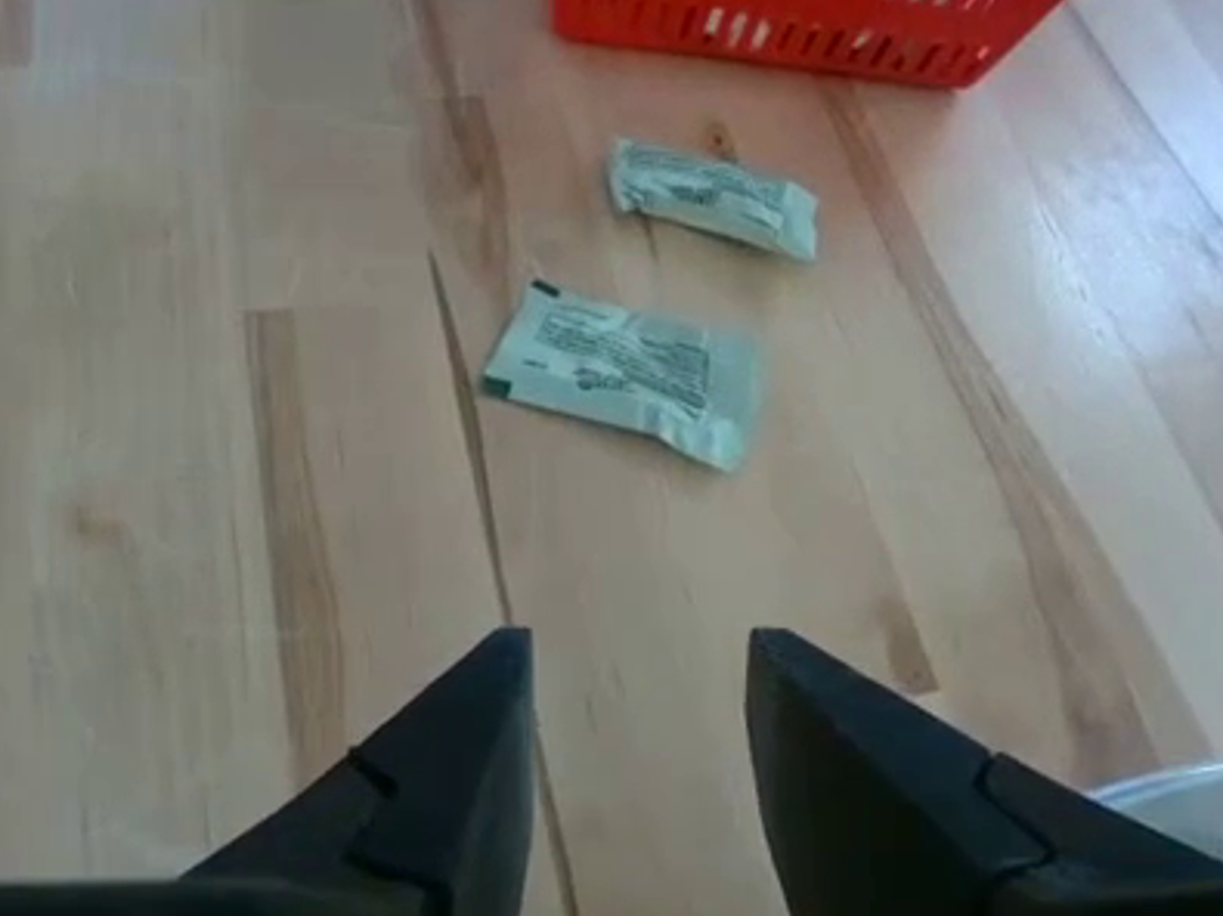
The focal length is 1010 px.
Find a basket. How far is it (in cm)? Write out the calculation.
Pixel: (877, 20)
Opposite edges: (555, 23), (1038, 23)
Size in the image = 1038 - 555 = 483 px
True size: about 12.8 cm
Distance = focal length * true size / size in the image = 1010 * 12.8 / 483 = 26.8 cm
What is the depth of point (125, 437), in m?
0.206
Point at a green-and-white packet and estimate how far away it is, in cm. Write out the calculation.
Pixel: (605, 363)
Opposite edges: (510, 328), (756, 410)
Size in the image = sqrt((756 - 510)^2 + (410 - 328)^2) = 259 px
True size: about 5.9 cm
Distance = focal length * true size / size in the image = 1010 * 5.9 / 259 = 23.0 cm
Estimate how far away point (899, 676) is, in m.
0.210
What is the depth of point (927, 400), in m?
0.243
